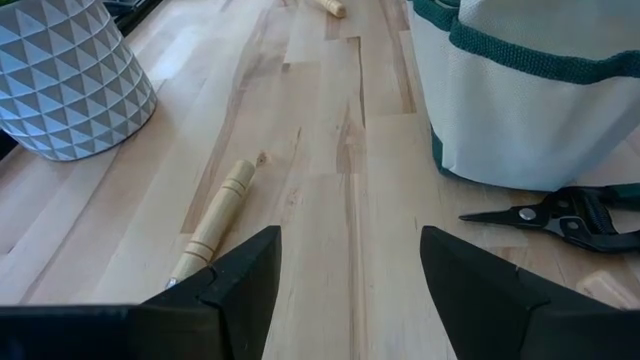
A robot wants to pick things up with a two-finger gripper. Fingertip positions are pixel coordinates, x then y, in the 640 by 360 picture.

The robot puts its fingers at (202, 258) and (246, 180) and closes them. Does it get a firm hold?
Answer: No

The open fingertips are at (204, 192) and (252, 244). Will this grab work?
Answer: Yes

